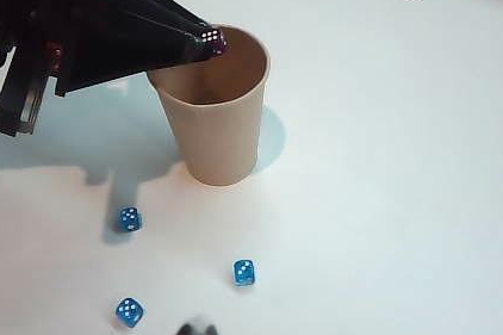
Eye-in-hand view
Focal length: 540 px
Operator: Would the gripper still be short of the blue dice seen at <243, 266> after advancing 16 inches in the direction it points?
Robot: no
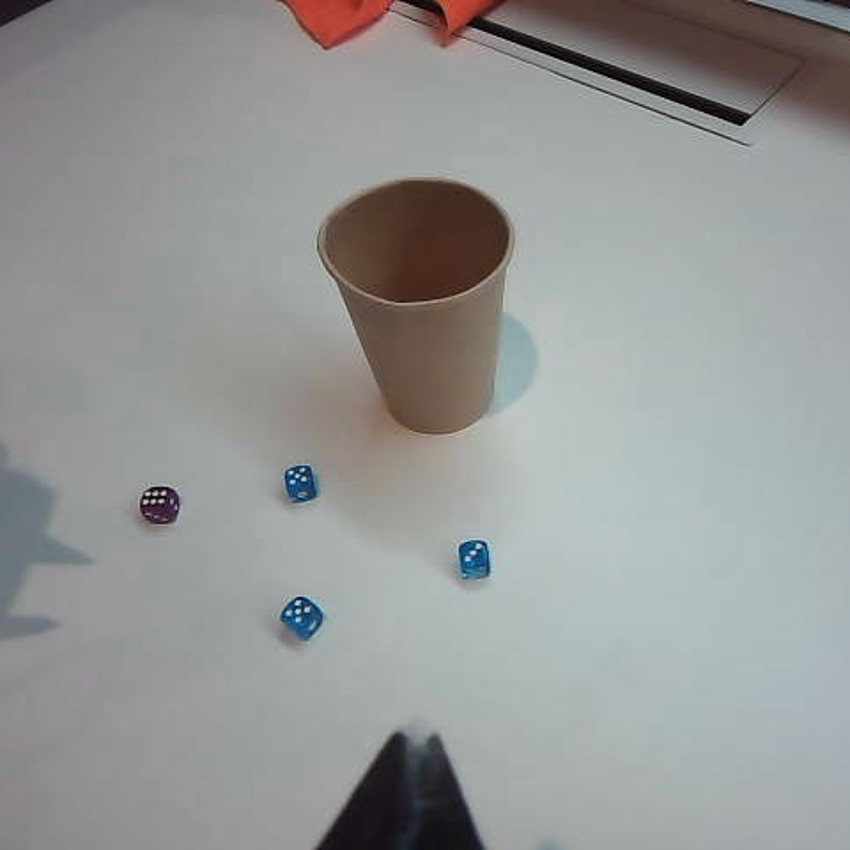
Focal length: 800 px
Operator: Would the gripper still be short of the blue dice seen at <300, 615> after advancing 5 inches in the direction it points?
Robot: yes
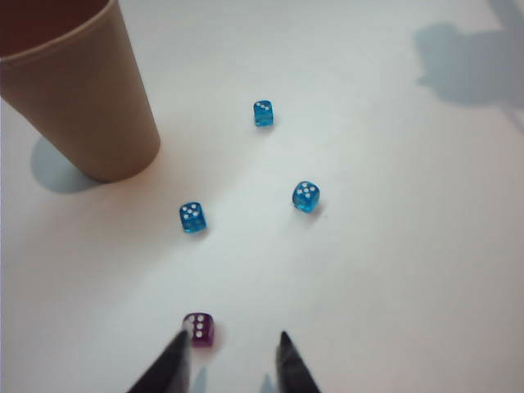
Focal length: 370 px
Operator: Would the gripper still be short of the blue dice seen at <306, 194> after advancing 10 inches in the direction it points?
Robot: no
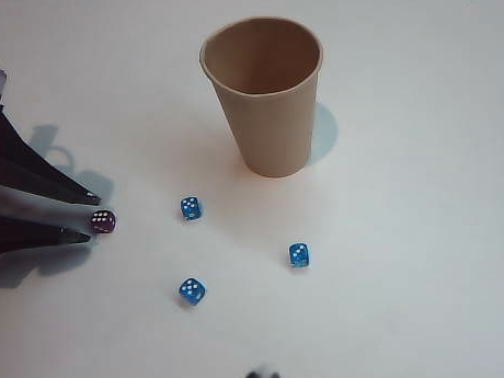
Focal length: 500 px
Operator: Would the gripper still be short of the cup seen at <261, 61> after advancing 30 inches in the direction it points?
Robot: no
